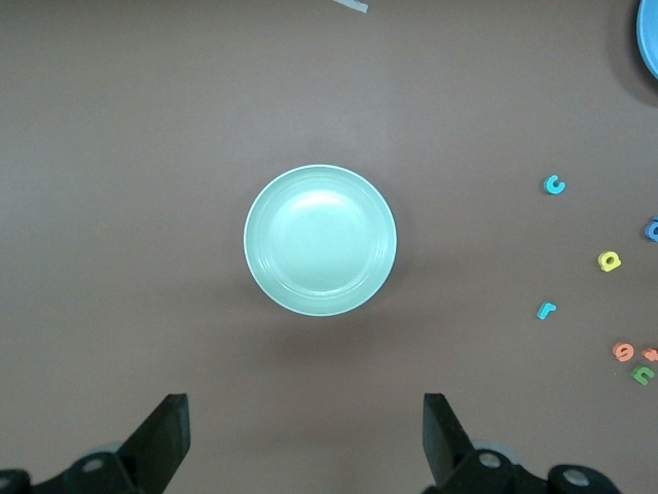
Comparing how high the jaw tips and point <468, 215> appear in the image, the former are lower.
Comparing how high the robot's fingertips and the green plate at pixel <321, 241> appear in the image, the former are lower.
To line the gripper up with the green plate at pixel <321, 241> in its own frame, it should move 0.5 centimeters to the left and 4.3 centimeters up.
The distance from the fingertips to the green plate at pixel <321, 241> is 37.6 centimeters.
